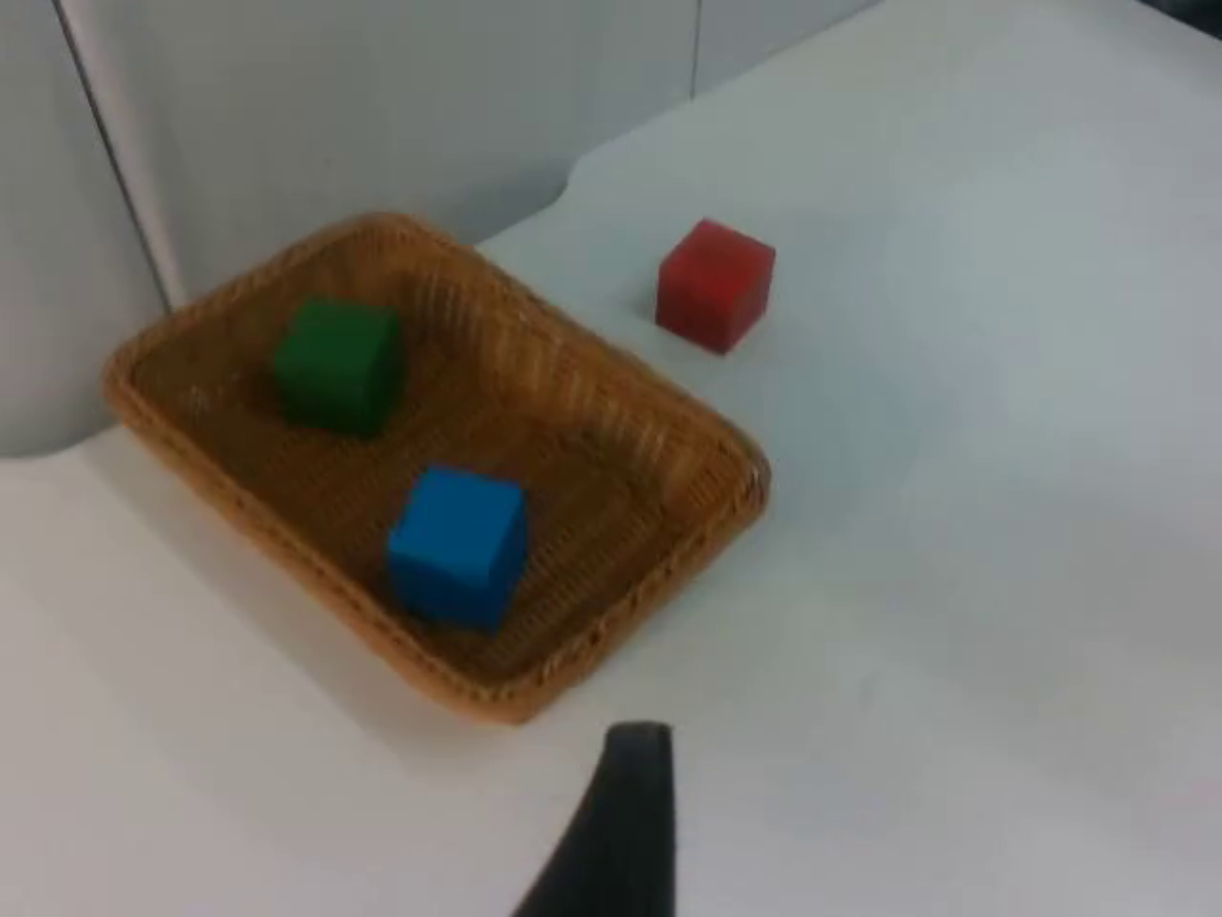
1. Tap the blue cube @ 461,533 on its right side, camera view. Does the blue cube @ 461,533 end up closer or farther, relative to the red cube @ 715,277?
farther
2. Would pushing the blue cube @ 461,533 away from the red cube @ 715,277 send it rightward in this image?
no
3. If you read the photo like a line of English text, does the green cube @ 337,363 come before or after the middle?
before
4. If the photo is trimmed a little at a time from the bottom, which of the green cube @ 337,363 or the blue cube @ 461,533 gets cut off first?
the blue cube
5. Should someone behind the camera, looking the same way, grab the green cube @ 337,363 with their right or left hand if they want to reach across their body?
right
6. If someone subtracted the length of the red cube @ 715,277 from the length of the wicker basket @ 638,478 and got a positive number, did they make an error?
no
